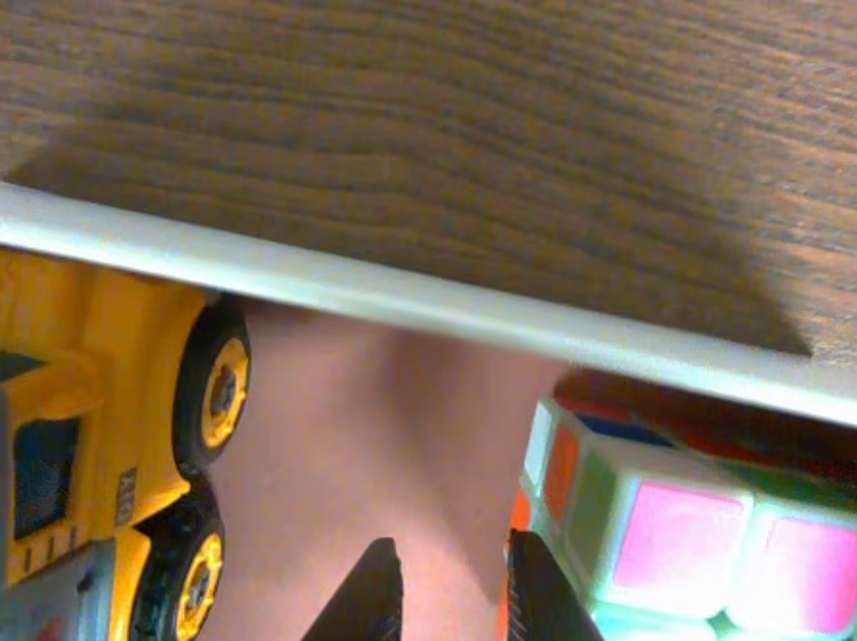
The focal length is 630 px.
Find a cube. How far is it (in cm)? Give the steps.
Pixel: (815, 534)
Edge pixels: (782, 634), (808, 479)
Span in the image = √((808 - 782)² + (634 - 479)²) = 157 px
True span ≈ 2.2 cm
Distance = focal length · true span / span in the image = 630 · 2.2 / 157 = 8.8 cm
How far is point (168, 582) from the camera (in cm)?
11.7
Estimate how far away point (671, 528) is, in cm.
8.2
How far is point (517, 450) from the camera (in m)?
0.143
